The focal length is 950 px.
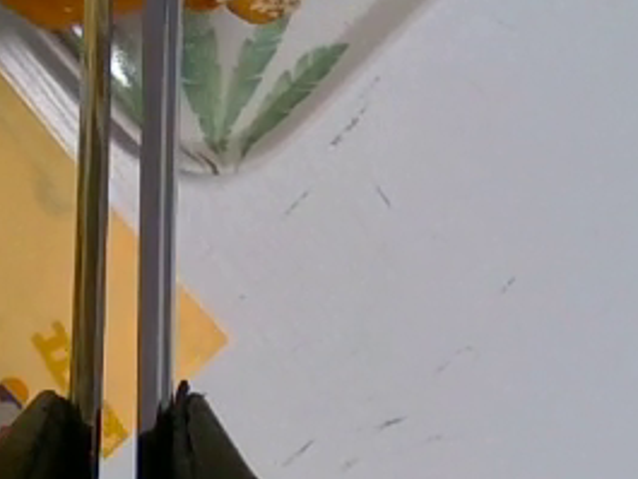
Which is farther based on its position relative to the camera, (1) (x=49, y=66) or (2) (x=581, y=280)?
(2) (x=581, y=280)

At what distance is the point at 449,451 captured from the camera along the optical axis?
16.96 inches

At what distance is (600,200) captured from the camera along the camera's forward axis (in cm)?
44.9

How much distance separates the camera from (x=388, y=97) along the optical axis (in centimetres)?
39.3

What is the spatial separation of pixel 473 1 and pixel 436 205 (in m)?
0.084

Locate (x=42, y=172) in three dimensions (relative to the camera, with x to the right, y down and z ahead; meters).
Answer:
(-0.100, -0.024, 0.331)

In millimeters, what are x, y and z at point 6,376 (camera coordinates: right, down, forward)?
(-115, 51, 334)

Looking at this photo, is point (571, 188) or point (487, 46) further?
point (571, 188)

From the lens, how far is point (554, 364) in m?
0.451

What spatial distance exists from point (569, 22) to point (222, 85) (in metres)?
0.161

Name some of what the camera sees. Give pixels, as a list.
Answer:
- tong blades (160,78)

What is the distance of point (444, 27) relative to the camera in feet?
1.312

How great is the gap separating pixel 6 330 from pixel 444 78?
20.4 centimetres

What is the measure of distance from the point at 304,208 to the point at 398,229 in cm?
4.4

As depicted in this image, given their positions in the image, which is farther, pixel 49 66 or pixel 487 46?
pixel 487 46

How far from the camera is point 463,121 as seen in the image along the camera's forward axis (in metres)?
0.410

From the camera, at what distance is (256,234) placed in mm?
374

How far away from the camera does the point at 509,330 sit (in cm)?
43.6
